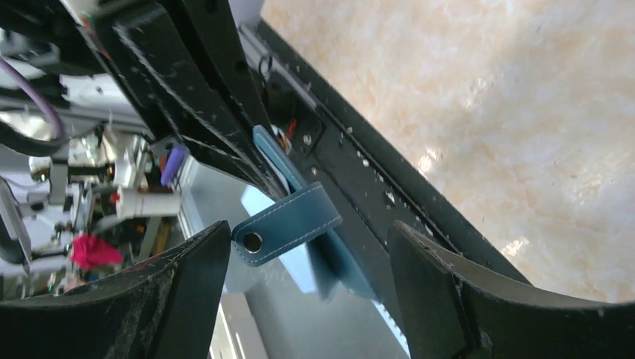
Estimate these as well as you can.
how much further is the surface at column 89, row 232 than the surface at column 239, row 91 from the cam
(Unit: cm) Roughly is fine. Reply in plain English.
243 centimetres more distance.
how much further is the surface at column 121, row 233 than the surface at column 44, row 54 from the cam
(Unit: cm) Roughly is fine. Reply in plain English.
288 centimetres more distance.
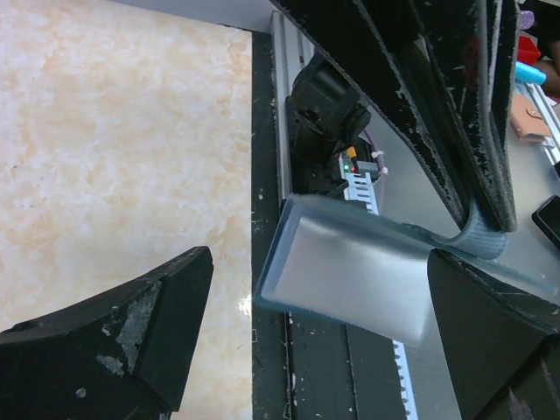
how much further is the surface at column 108, row 175 than the surface at column 458, row 29 from the cam
(Unit: cm) Roughly is fine. Reply in plain English.
35 centimetres more distance.
how much further is the surface at column 56, row 123 than the surface at column 406, row 20 from the cam
(Unit: cm) Roughly is fine. Reply in plain English.
37 centimetres more distance.
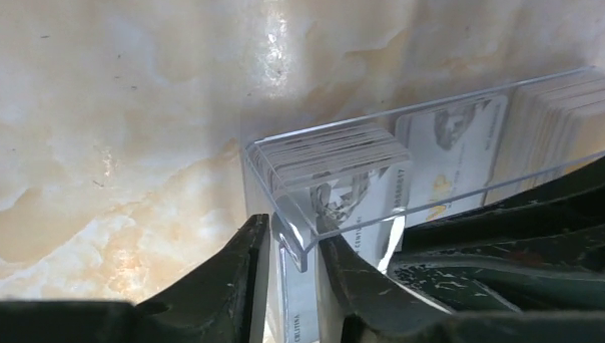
how much further is the surface at column 71, row 297 than the surface at column 255, row 275 from the cam
(Unit: cm) Roughly is fine. Reply in plain English.
6 centimetres more distance.
